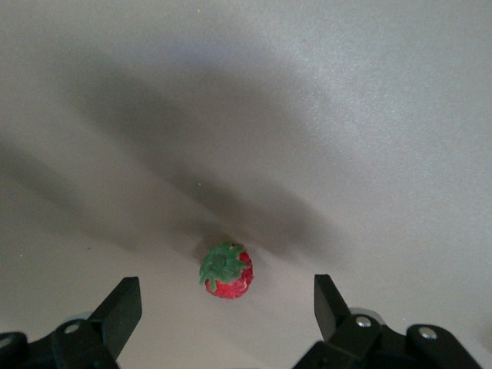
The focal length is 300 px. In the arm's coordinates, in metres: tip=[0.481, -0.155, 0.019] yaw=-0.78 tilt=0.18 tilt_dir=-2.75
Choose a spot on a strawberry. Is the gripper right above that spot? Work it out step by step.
Strawberry: pixel (226, 270)
Spot straight below the gripper: (229, 287)
Offset right in the picture ≈ -0.001 m
Offset up in the picture ≈ 0.010 m
Picture right, in the arm's axes = (cos(yaw), sin(yaw)) = (cos(-0.78), sin(-0.78)) = (0.711, -0.703)
Picture up, in the arm's axes = (-sin(yaw), cos(yaw)) = (0.703, 0.711)
Move = offset right · picture right + offset up · picture up = -0.001 · (0.711, -0.703) + 0.010 · (0.703, 0.711) = (0.006, 0.008) m
New position = tip + move = (0.481, -0.155) + (0.006, 0.008) = (0.487, -0.147) m
Length of the move = √(0.006² + 0.008²) = 0.010 m
Lined up (within 0.02 m)? 0.010 < 0.02, so yes
